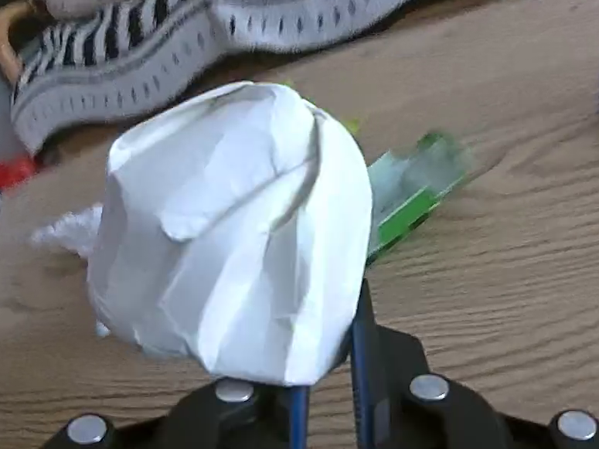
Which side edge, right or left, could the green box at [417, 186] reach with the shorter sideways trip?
right

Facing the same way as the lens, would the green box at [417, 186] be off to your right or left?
right

